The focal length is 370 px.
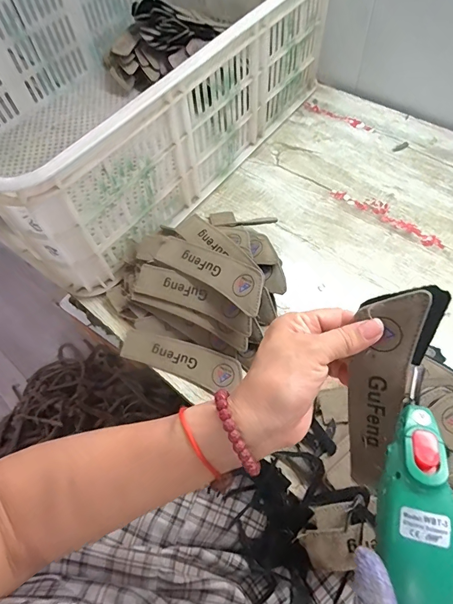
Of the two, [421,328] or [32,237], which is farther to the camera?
[32,237]

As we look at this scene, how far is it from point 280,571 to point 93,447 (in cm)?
24.3

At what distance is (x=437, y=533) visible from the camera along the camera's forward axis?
20.5 centimetres

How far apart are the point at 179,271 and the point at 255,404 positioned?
0.245 m

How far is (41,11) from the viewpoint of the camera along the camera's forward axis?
2.172ft

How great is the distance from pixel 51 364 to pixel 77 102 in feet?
2.236

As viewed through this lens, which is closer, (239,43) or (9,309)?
(239,43)

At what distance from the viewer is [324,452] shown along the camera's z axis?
36.1cm

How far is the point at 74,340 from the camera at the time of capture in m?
1.104

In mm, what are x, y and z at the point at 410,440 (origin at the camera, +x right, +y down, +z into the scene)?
(111, 84, 227)

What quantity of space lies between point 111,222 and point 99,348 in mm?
712

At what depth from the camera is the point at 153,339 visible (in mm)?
451

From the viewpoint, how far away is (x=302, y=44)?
595 millimetres

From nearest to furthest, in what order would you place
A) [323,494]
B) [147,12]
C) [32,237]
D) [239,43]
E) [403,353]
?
[403,353], [323,494], [32,237], [239,43], [147,12]

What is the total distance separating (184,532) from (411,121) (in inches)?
27.97

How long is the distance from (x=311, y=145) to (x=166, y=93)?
1.025 feet

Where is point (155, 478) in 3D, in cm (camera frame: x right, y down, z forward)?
(-4.9, 12.1, 25.6)

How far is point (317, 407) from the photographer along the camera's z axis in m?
0.388

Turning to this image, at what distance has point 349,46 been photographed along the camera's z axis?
0.662 meters

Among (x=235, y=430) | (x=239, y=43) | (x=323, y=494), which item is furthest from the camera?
(x=239, y=43)

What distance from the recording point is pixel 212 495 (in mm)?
382

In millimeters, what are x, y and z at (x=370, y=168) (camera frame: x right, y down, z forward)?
(229, -213, 594)
